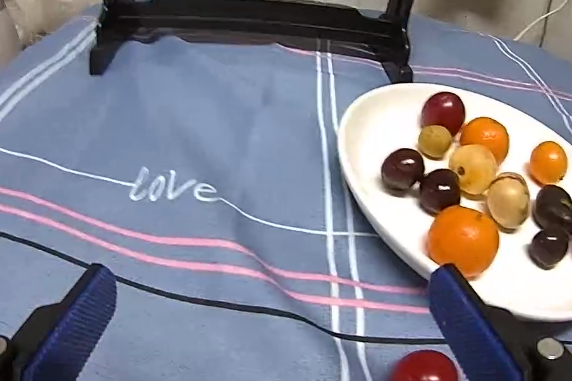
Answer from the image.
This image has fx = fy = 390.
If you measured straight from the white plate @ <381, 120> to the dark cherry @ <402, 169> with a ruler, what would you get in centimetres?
It comes to 7.7 cm.
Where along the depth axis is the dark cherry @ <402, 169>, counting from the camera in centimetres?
24.7 cm from the camera.
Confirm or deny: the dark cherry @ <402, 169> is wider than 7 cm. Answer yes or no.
No.
